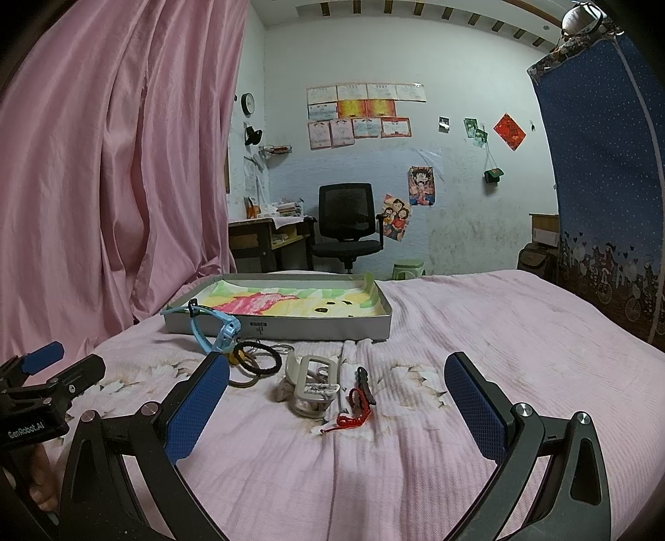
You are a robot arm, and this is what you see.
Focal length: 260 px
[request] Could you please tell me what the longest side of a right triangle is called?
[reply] It is called the hypotenuse.
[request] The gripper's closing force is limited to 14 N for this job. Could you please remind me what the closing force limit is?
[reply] 14 N
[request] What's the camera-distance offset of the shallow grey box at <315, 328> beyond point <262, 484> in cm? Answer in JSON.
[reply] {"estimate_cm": 21.6}
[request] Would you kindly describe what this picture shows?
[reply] A gripper reaches over a bed with a pink cover holding a shallow grey box and some small items, in a room with a desk, a chair and papers on the wall.
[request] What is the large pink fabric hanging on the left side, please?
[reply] A curtain
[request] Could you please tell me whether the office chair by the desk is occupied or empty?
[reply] The office chair is empty.
